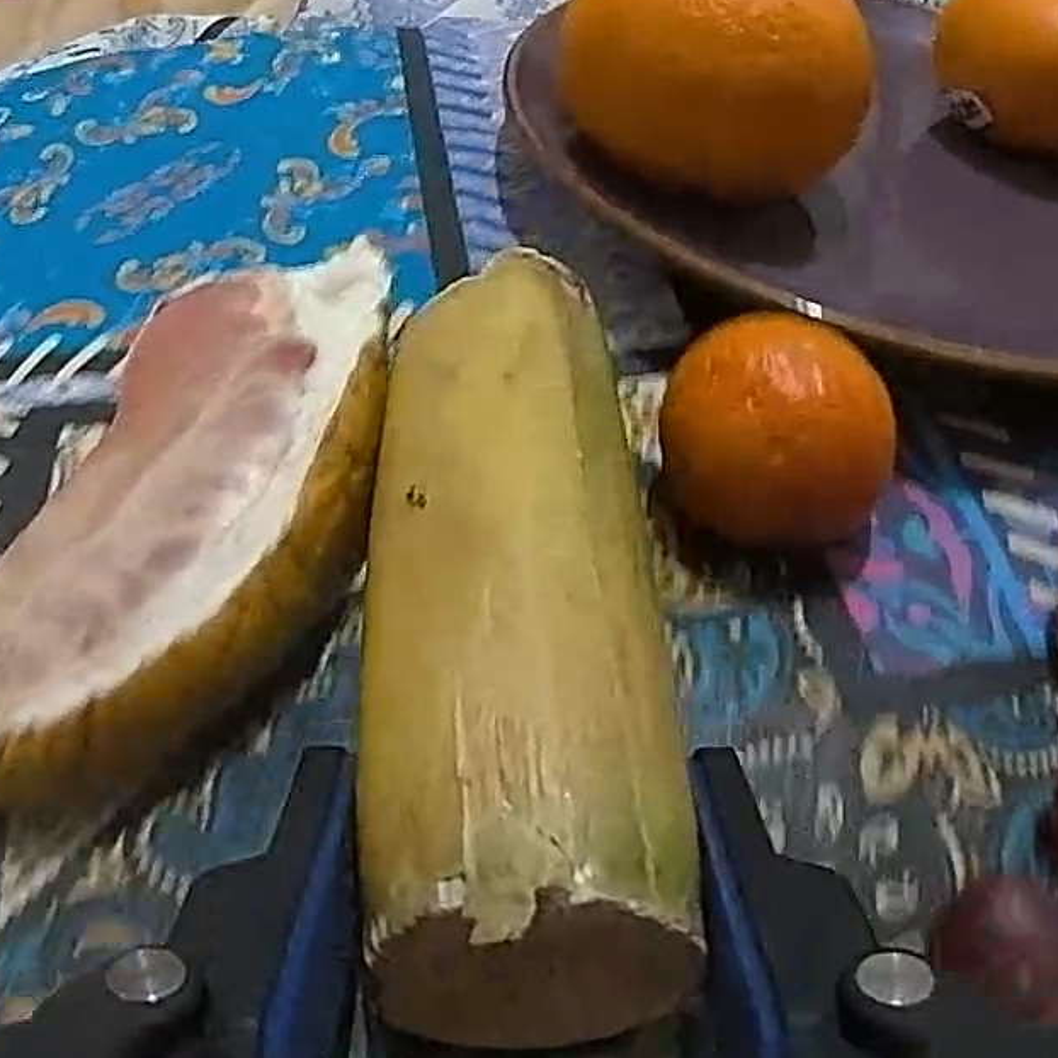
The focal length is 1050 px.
Where would the pomelo slice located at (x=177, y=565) be in the camera's coordinate system (x right, y down, z forward)? Give x, y, z in cm. Answer: -4.5, 0.6, 12.9
